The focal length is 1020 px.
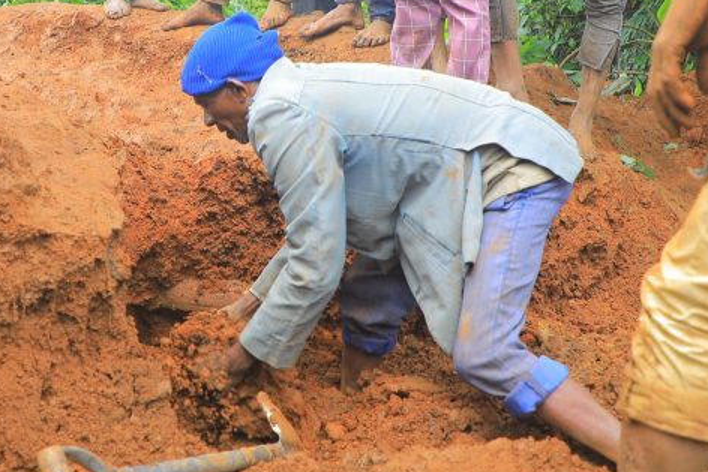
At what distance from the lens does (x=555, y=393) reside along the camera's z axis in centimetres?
275

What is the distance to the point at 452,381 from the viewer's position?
3.32 metres

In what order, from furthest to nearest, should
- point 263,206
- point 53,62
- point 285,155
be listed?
point 53,62 > point 263,206 > point 285,155

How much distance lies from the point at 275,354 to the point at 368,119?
725mm

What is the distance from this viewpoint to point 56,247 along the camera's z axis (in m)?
2.81

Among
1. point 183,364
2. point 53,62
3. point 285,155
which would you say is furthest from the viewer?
point 53,62

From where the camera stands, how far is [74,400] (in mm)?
2755

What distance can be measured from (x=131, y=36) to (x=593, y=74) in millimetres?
2392

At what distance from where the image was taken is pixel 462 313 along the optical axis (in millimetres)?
2832

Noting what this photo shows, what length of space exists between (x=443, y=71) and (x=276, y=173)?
1.69 metres

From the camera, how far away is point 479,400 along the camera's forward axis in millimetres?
3139

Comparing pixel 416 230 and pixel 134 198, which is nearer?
pixel 416 230

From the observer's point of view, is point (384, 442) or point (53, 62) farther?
point (53, 62)

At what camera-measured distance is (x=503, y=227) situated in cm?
281

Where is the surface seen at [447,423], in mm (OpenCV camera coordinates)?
(270, 545, 3036)

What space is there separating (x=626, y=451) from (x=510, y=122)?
1.39 m

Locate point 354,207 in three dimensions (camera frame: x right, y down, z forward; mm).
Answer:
(0, -84, 2947)

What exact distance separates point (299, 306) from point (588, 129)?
6.46 feet

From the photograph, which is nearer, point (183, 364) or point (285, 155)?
point (285, 155)

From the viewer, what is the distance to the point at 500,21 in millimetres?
4187

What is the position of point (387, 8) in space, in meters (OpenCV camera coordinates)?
(0.17, -1.16, 5.16)

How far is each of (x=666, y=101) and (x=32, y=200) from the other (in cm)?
189

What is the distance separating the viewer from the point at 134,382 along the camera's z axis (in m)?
2.90
